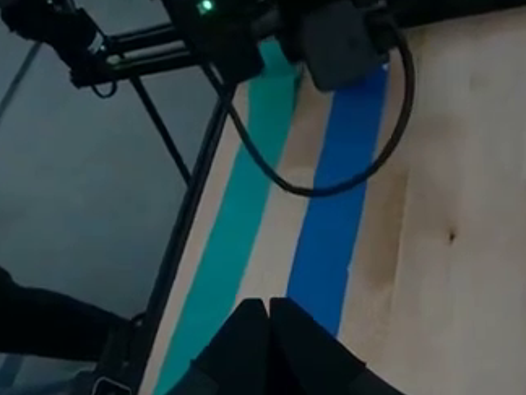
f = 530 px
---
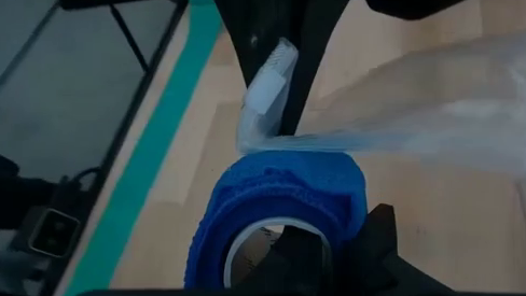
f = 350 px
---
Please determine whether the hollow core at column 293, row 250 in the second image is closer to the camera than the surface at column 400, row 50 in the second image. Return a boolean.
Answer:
true
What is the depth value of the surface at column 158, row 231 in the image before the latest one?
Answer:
1.58 m
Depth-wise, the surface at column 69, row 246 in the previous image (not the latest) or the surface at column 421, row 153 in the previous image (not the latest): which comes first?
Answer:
the surface at column 421, row 153 in the previous image (not the latest)
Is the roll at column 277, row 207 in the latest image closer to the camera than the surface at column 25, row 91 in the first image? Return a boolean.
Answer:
true
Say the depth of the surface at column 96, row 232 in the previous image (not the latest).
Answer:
1.68 m
